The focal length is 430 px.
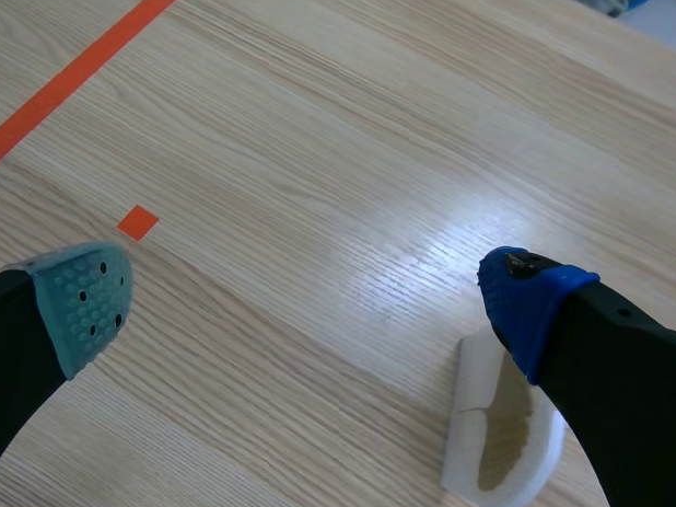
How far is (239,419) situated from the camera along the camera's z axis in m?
0.250

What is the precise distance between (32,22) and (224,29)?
146 millimetres

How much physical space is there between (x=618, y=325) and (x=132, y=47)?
0.375 meters

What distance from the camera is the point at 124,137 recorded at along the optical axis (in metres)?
0.304

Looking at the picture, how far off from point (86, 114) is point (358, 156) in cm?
19.8

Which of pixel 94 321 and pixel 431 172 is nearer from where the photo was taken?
pixel 94 321

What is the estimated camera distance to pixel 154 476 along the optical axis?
0.774 ft

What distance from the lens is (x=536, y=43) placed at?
37.1cm

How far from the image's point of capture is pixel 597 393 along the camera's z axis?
0.075 m

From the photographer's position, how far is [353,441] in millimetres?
251

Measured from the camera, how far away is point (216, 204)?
0.293 m

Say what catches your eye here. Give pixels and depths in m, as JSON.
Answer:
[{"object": "yellow-brown leaf", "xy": [502, 441], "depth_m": 0.201}]

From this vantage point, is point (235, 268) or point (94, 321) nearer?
point (94, 321)

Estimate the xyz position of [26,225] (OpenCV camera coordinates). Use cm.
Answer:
(-20.1, -1.8, 27.6)

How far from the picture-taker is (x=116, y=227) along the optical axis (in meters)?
0.281

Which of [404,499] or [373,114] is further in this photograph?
[373,114]

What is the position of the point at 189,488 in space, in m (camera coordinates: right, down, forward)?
(-0.082, 0.130, 0.236)

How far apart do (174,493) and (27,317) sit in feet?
0.647
